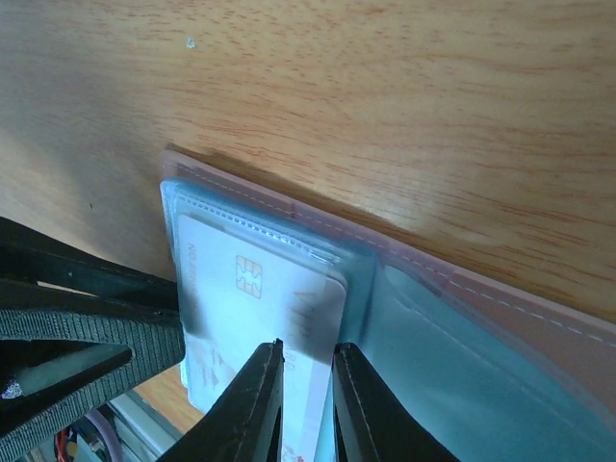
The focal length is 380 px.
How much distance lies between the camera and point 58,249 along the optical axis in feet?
0.43

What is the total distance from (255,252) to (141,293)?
0.06 m

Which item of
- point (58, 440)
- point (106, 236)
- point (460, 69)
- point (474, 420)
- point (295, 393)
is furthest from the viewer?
point (58, 440)

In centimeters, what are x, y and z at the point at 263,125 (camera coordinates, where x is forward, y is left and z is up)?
(10.0, 1.1, 2.7)

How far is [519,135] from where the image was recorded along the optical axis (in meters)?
0.07

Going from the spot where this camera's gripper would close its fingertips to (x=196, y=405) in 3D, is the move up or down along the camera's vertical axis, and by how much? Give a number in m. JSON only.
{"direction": "down", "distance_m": 0.035}

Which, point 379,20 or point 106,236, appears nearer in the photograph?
point 379,20

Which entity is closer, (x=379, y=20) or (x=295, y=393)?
(x=379, y=20)

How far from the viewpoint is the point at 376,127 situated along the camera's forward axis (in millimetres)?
81

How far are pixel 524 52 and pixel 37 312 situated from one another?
124 millimetres

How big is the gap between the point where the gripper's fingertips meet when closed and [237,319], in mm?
28

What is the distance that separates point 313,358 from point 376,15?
81mm

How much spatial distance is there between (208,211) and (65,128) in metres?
0.11

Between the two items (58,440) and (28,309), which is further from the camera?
(58,440)

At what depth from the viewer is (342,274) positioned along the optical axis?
0.09m

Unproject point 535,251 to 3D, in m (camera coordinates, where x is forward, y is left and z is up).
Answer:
(0.070, -0.043, -0.004)

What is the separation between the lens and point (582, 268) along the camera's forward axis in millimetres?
66

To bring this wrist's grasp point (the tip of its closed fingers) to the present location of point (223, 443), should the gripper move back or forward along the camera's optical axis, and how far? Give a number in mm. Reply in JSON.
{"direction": "back", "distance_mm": 42}

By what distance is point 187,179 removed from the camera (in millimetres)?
127

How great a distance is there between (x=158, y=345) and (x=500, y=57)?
11.7 cm

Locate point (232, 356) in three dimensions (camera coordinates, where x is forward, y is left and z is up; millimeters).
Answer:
(121, 23, -41)

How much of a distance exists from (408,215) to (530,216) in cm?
2.4

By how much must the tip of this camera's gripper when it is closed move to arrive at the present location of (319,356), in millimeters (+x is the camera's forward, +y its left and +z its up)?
(3, -3, 0)

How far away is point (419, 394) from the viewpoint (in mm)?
94

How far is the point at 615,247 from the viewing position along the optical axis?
6.3 centimetres

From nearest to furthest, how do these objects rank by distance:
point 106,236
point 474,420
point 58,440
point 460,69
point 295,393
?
point 460,69, point 474,420, point 295,393, point 106,236, point 58,440

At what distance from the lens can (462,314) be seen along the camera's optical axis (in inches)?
3.23
